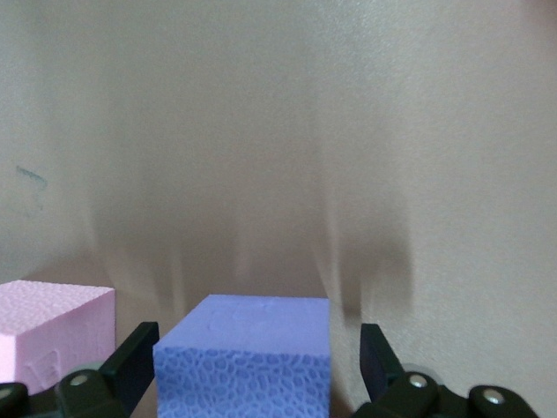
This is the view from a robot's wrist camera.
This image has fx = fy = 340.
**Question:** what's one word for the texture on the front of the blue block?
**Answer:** bumpy

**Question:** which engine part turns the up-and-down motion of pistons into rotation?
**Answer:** the crankshaft

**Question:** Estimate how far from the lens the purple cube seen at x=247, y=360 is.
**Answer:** The camera is 109 millimeters from the purple cube seen at x=247, y=360.

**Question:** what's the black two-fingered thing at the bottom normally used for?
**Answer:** it's used for gripping and picking up objects.

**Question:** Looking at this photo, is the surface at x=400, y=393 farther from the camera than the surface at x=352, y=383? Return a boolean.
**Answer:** false

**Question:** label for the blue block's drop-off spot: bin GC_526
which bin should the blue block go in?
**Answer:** bin GC_526

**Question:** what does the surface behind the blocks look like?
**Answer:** it's a plain, pale beige surface with a slight sheen and some soft shadows.

